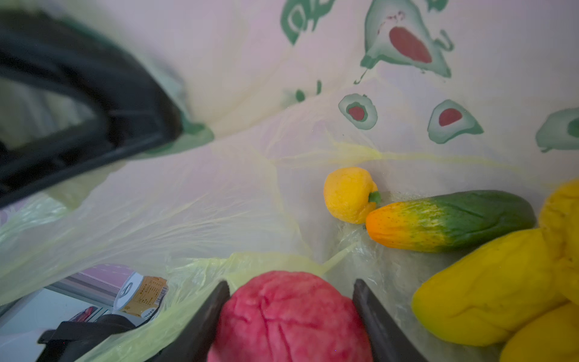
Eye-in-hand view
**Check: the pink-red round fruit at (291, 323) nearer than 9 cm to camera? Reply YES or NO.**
YES

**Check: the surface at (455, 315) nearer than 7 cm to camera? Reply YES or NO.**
NO

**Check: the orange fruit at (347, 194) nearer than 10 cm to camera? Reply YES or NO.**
NO

